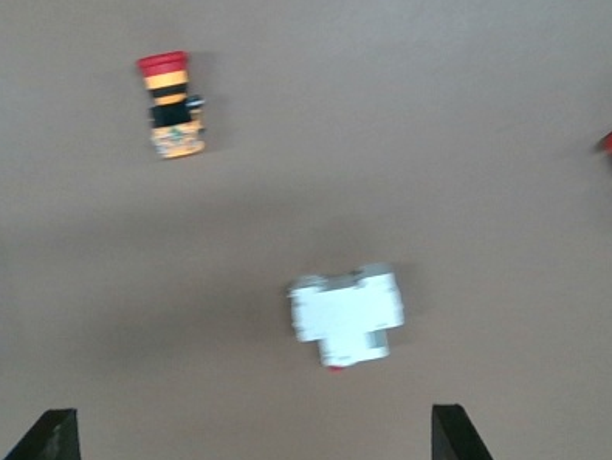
Would you say the point at column 257, row 37 lies more than 900 mm from where the camera is? Yes or no?
Answer:
No
In this photo, does the point at column 309, row 209 lie less than 1000 mm from the point the shot was taken from? Yes or no?
Answer:
Yes
does the point at column 299, row 401 exceed 210 mm in distance from the camera
Yes or no?
Answer:
Yes
Determine the distance from the point at column 299, row 401 to the point at column 257, row 37.
Answer:
302 mm
Depth reading at the point at column 90, row 216?
Answer:
487 mm
What distance is there between the point at column 223, row 99 and the point at column 309, row 209?
Answer:
110 mm
